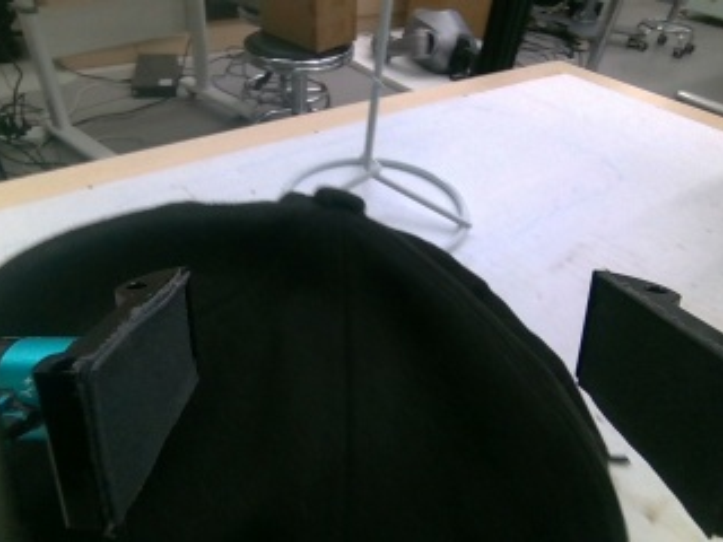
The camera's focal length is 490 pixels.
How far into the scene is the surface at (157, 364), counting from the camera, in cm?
about 7.5 centimetres
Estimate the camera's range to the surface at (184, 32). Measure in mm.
about 1795 millimetres
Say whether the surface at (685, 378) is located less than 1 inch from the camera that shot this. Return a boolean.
false
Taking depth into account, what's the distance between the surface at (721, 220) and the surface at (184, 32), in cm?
about 189.1 centimetres
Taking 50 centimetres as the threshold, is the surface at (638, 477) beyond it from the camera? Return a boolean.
false
